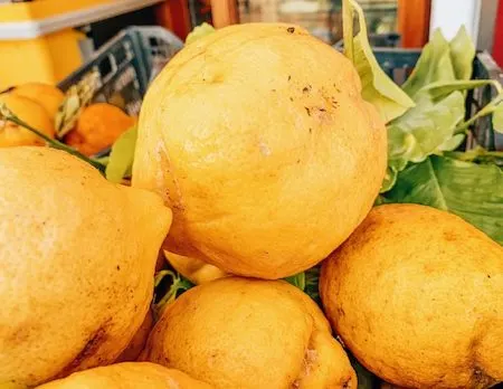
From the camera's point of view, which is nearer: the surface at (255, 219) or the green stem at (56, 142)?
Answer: the surface at (255, 219)
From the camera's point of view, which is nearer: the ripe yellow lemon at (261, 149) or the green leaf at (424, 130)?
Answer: the ripe yellow lemon
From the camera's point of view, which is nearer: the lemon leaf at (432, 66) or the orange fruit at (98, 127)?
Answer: the lemon leaf
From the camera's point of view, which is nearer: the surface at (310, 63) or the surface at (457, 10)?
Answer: the surface at (310, 63)
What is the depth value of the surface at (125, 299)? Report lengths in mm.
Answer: 459 millimetres
